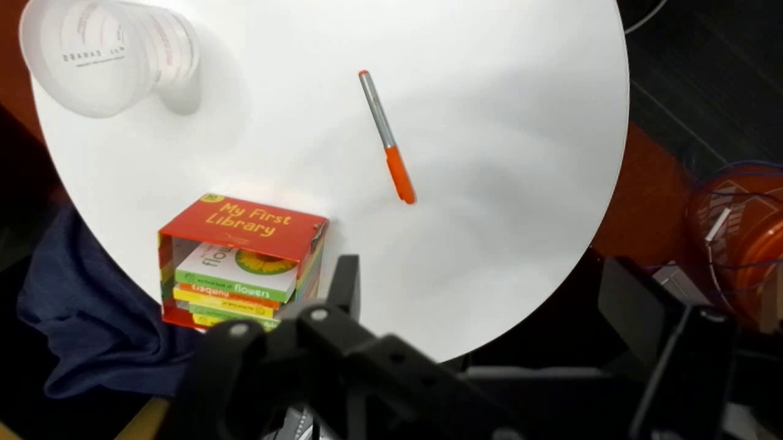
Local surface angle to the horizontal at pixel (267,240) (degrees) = 89
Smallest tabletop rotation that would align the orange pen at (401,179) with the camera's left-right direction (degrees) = 71
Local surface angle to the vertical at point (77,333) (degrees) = 81
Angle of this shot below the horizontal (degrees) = 63
